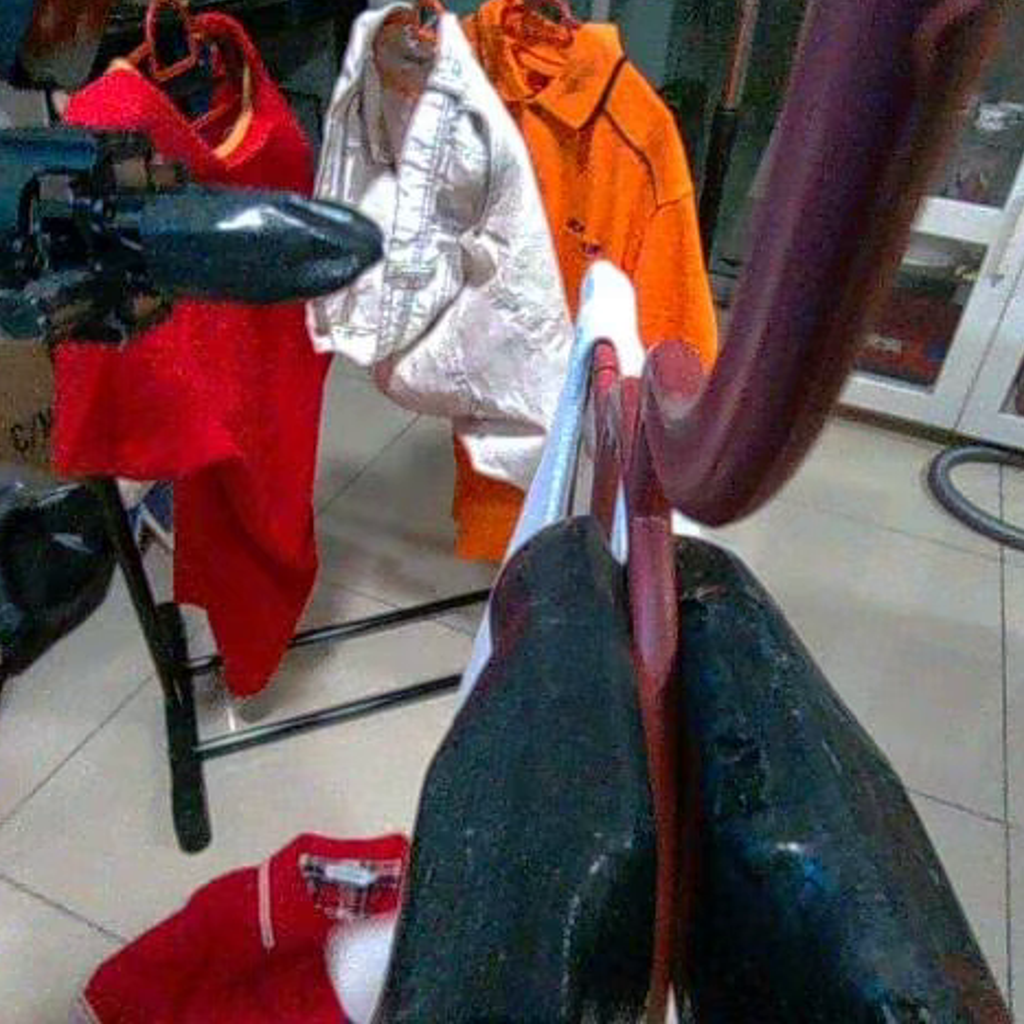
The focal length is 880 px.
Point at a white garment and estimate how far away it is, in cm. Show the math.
Pixel: (459, 327)
Endpoints: (434, 413), (459, 24)
Apparent size = √((459 - 434)² + (413 - 24)²) = 390 px
True size ≈ 35.3 cm
Distance = focal length · true size / apparent size = 880 · 35.3 / 390 = 79.7 cm
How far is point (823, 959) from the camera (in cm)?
5.4
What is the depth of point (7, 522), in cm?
119.7
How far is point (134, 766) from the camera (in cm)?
110.1
